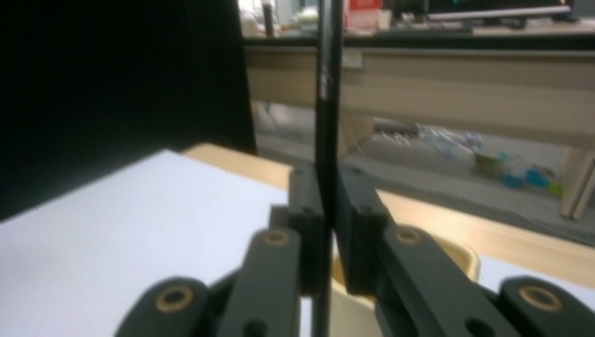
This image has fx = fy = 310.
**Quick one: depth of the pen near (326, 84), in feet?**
0.3 feet

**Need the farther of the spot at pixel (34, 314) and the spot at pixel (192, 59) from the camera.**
the spot at pixel (192, 59)

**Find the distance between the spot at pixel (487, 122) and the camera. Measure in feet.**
4.4 feet

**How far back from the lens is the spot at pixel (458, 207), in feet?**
4.7 feet

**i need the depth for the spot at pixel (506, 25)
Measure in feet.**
4.4 feet

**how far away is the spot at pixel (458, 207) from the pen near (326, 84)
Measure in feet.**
5.1 feet

